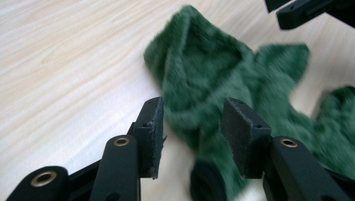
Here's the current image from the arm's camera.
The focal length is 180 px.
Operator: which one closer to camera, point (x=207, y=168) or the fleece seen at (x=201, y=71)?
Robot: It's point (x=207, y=168).
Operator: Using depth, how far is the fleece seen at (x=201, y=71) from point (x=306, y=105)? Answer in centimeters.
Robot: That's roughly 15.2 centimeters.
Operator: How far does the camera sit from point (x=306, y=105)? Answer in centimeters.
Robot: I'd say 22.8 centimeters.
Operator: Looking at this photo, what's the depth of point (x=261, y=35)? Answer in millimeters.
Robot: Around 279 millimeters.
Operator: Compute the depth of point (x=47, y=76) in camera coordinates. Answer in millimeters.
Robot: Close to 193 millimeters.
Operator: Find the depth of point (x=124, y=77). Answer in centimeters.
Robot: It's about 20.6 centimeters away.
